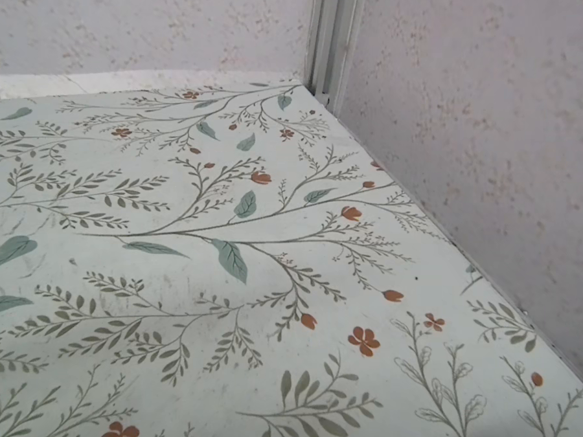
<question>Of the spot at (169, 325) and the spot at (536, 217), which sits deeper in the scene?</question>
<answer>The spot at (536, 217) is more distant.</answer>
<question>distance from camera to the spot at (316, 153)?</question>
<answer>Somewhere near 37.6 cm.</answer>
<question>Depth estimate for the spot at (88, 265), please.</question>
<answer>It's about 24.9 cm away.</answer>
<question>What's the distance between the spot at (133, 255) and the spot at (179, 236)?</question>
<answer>approx 3.1 cm</answer>
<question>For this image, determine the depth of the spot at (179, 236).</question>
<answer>About 27.6 cm.</answer>
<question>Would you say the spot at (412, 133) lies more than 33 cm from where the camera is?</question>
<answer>yep</answer>
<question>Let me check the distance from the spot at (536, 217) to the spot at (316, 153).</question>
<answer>That's roughly 17.2 cm.</answer>
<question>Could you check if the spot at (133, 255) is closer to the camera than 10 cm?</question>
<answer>nope</answer>
